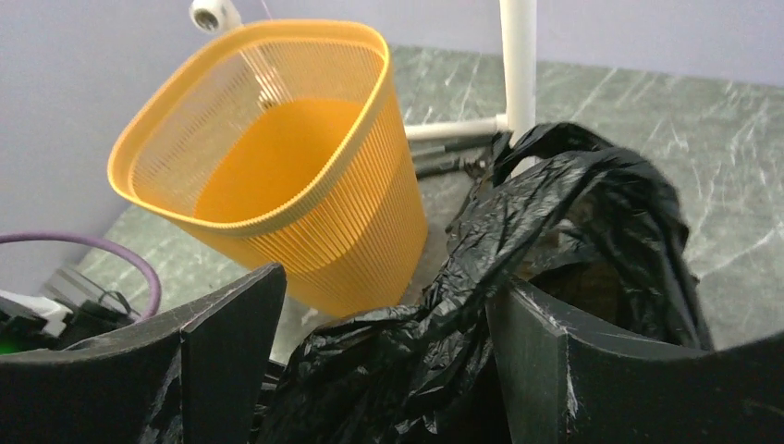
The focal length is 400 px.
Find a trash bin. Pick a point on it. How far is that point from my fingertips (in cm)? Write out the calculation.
Where the fingertips would meet: pixel (383, 270), depth: about 14.9 cm
Trash bin: pixel (260, 153), depth: about 52.9 cm
Ahead = object depth - fingertip depth = 52.9 - 14.9 = 38.0 cm
Right of the fingertips: about -17.8 cm
Down from the fingertips: about -10.7 cm
Total distance = sqrt(ahead^2 + right^2 + down^2) = sqrt(38.0^2 + (-17.8)^2 + (-10.7)^2) = 43.3 cm
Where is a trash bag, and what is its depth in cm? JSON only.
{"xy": [379, 379], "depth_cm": 12.2}
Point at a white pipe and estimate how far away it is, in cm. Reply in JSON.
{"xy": [483, 127], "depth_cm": 64.9}
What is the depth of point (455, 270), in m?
0.11
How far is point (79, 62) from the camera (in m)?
0.69
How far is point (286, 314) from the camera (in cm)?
58.5
